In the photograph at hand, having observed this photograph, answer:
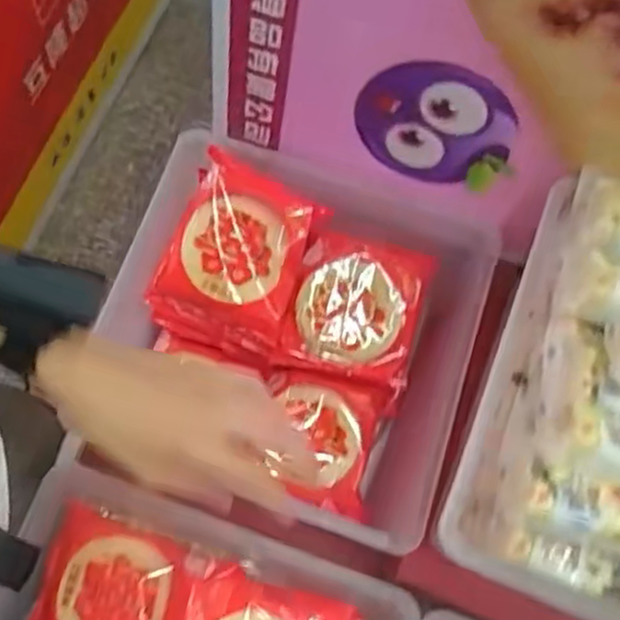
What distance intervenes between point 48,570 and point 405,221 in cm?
43.3

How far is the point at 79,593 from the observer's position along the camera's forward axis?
52.7 centimetres

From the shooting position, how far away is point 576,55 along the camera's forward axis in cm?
50.3

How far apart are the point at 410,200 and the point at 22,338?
0.386 metres

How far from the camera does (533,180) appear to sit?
60.5 cm

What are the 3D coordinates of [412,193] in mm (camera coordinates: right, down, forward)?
(86, -101, 667)

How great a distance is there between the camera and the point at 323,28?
1.847 ft

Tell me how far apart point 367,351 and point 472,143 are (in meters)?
0.200

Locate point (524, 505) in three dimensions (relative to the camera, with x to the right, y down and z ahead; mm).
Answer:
(120, 113, 433)

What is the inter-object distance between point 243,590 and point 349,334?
0.250 meters

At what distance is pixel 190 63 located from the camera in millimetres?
1709

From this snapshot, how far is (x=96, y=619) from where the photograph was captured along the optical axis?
0.520 metres

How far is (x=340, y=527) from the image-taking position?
556 millimetres

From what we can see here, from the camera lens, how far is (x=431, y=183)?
0.652 metres

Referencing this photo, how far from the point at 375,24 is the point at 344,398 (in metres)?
0.327

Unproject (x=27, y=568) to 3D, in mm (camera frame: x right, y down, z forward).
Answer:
(-189, 173, 455)

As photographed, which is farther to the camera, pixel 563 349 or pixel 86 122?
pixel 86 122

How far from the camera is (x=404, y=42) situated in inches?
21.62

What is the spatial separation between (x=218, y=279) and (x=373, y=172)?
0.166 metres

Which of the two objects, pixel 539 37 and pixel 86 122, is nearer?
pixel 539 37

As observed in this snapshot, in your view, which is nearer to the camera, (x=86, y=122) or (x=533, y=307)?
(x=533, y=307)
